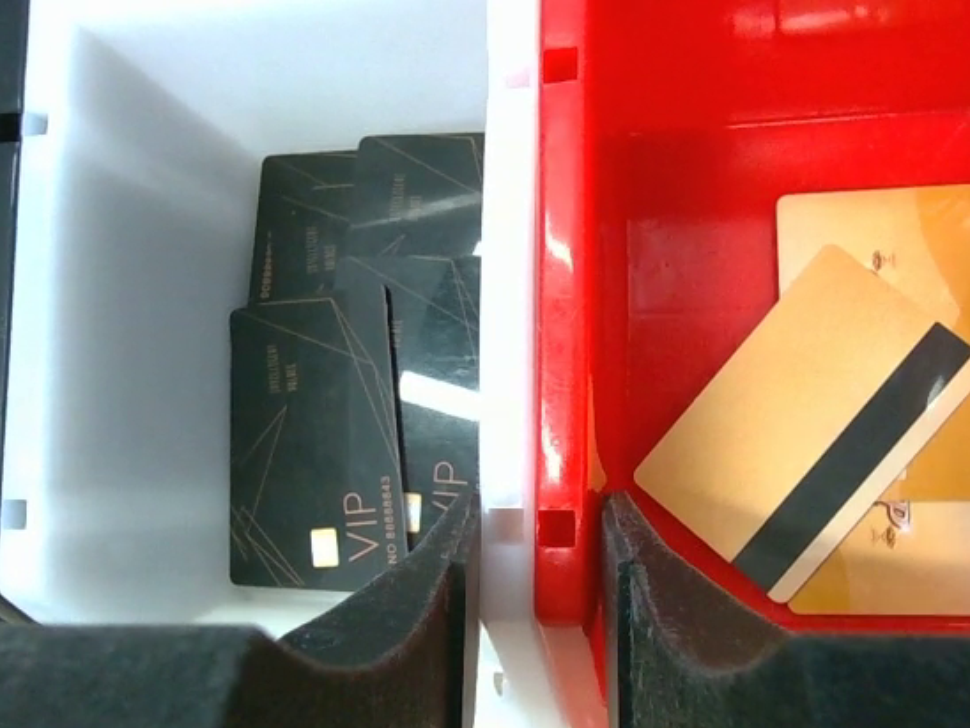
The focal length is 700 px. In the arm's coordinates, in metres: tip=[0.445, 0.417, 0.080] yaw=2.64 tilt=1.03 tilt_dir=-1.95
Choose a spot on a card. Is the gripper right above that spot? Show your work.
Card: pixel (846, 379)
Spot straight below the gripper: (544, 508)
Gap right in the picture ~ 0.075 m
Gap up in the picture ~ 0.036 m
Picture right, in the arm's axes = (cos(yaw), sin(yaw)) = (cos(2.64), sin(2.64)) = (-0.877, 0.481)
Picture up, in the arm's axes = (-sin(yaw), cos(yaw)) = (-0.481, -0.877)
Move = gap right * picture right + gap up * picture up = 0.075 * (-0.877, 0.481) + 0.036 * (-0.481, -0.877) = (-0.083, 0.005) m
New position = tip + move = (0.445, 0.417) + (-0.083, 0.005) = (0.362, 0.422) m
Length of the move = sqrt((-0.083)**2 + 0.005**2) = 0.083 m
Lined up (within 0.02 m)? 0.083 >= 0.02, so no
